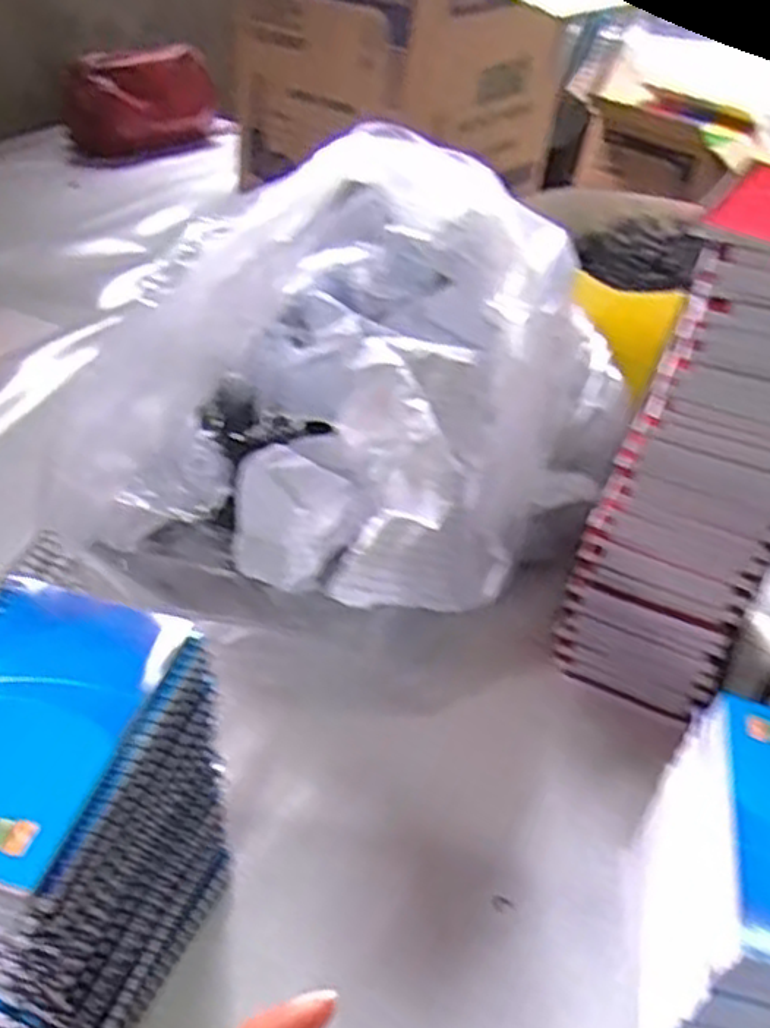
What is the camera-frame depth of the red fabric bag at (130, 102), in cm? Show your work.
Opposite edges: (64, 102), (216, 102)
Real size parallel to the image plane: about 21.6 cm
Size in pixels = 216 - 64 = 152 px
Focal length: about 960 px
Depth = focal length * real size / size in pixels = 960 * 21.6 / 152 = 136.4 cm
